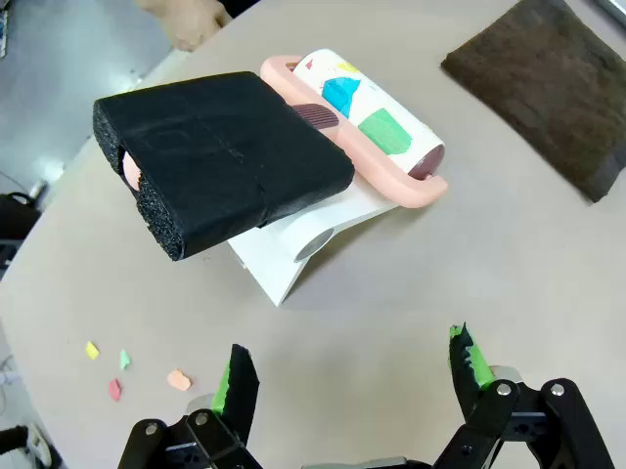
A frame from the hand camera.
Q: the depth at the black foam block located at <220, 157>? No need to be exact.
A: 117 mm
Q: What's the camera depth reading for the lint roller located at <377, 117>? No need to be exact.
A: 186 mm
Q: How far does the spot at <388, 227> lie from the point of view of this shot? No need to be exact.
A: 240 mm
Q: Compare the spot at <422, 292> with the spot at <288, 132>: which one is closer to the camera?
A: the spot at <288, 132>
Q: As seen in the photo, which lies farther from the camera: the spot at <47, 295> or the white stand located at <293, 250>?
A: the spot at <47, 295>
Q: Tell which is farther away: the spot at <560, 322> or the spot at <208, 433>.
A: the spot at <560, 322>
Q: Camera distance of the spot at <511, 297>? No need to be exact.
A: 219 mm
